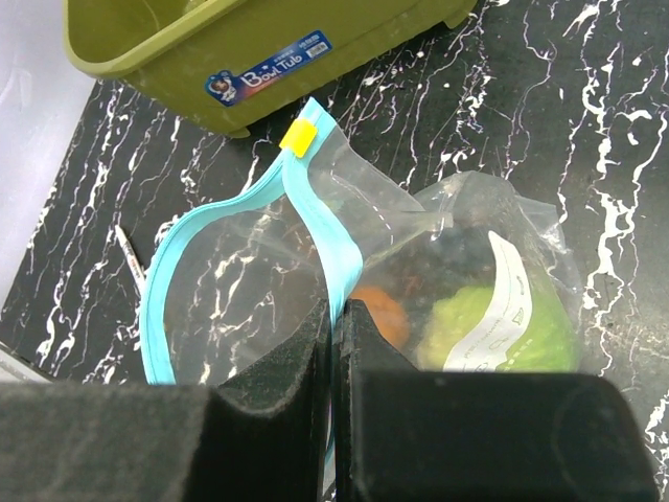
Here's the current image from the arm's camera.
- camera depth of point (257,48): 38.6 cm
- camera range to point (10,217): 65.9 cm
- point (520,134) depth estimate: 37.6 cm
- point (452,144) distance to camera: 40.2 cm
